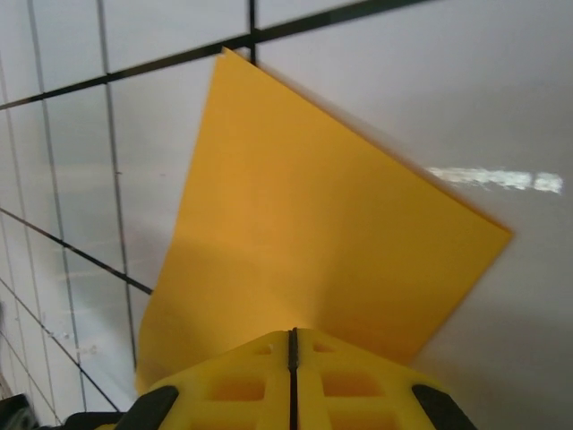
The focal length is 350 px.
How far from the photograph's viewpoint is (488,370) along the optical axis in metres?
0.073

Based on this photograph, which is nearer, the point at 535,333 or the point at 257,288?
the point at 535,333

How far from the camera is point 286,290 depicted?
108 millimetres

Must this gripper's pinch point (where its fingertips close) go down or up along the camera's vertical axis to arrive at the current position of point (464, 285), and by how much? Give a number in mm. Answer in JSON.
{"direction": "up", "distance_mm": 21}

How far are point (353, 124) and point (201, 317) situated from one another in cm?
9.8

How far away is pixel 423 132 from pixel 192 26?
0.088m

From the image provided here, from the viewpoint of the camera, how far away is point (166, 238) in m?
0.152

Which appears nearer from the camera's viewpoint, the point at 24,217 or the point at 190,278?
the point at 190,278

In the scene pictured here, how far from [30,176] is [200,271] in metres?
0.227

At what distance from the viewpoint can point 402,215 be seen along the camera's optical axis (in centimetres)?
8.0

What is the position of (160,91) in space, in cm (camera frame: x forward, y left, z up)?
(13.7, 4.9, 4.9)

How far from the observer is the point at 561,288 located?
0.205 ft

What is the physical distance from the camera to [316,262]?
0.323ft

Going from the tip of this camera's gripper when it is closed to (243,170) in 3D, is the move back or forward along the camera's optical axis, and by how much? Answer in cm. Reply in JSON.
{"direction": "forward", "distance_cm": 1.9}

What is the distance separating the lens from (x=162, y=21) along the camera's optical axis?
0.422ft

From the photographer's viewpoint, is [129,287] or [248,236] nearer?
[248,236]

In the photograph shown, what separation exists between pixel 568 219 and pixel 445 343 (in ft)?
0.116

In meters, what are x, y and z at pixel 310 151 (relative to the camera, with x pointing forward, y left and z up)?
(0.094, -0.006, 0.018)

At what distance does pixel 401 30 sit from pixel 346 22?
0.047 ft

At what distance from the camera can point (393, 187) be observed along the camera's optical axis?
8.0 cm

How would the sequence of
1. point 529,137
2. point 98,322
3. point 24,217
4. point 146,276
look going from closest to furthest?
1. point 529,137
2. point 146,276
3. point 98,322
4. point 24,217

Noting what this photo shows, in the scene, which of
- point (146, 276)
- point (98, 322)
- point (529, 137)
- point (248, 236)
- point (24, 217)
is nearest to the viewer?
point (529, 137)

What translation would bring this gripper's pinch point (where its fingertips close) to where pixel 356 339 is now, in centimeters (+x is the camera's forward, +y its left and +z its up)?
(0.0, -1.7, 0.3)

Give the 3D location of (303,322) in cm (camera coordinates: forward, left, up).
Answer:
(10.5, -0.5, -3.1)

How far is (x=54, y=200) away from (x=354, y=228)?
24.2cm

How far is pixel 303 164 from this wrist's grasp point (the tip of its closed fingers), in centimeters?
4.9

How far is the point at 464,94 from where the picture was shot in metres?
0.068
